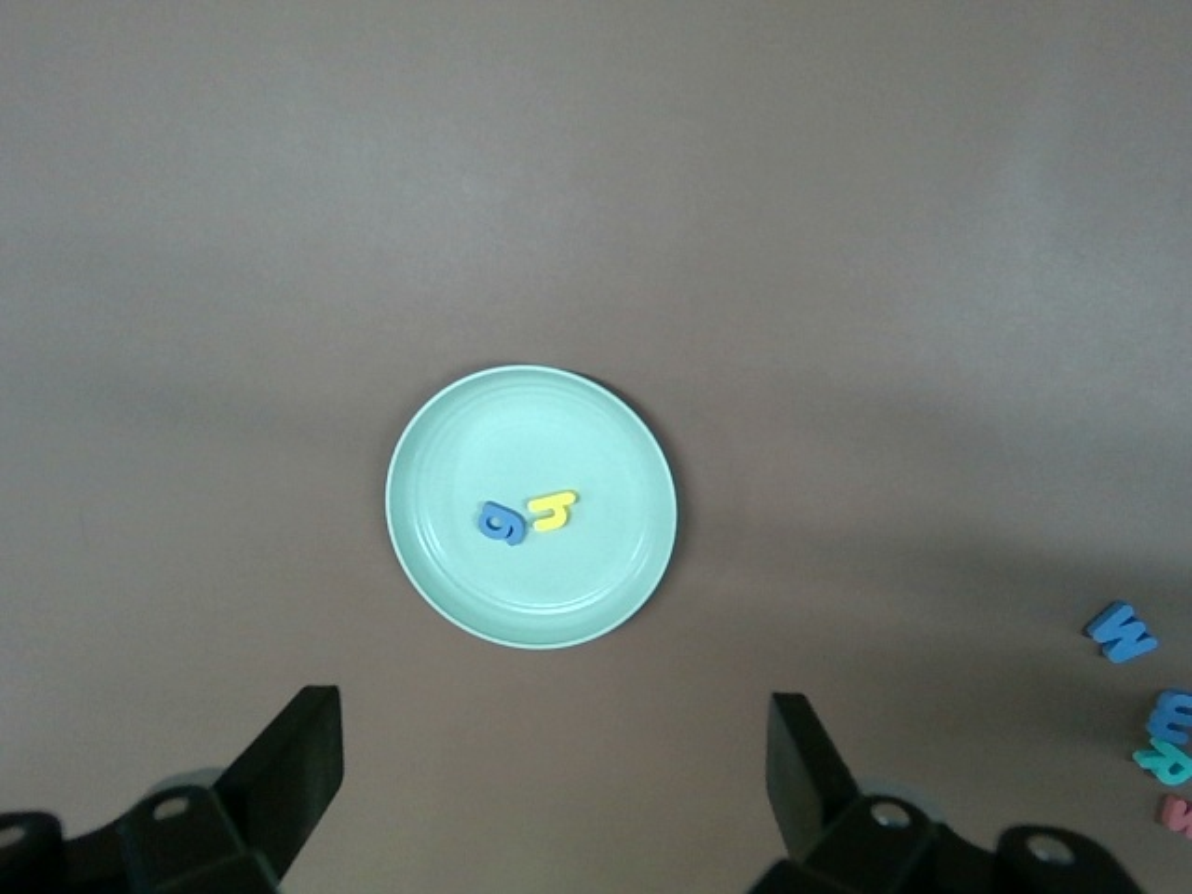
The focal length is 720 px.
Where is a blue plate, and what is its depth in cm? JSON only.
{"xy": [511, 436], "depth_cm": 49.9}
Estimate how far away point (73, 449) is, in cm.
53.9
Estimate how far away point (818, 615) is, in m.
0.512
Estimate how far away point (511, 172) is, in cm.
46.7
